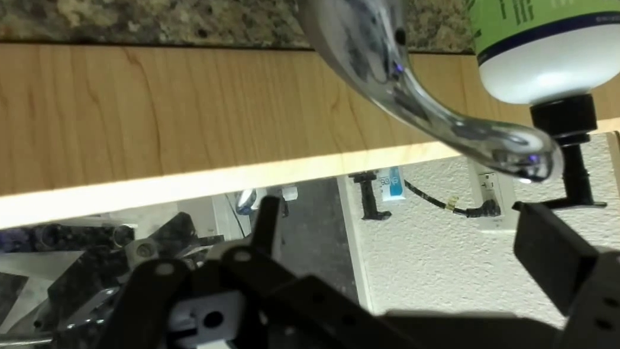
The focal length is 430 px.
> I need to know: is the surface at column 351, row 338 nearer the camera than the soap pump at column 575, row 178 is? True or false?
True.
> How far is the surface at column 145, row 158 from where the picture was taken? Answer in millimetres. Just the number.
177
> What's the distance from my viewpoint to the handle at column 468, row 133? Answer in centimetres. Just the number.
14.5
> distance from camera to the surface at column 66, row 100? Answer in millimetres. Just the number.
166
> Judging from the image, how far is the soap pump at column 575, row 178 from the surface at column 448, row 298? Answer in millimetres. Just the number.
606
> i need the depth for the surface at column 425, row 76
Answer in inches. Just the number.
10.5
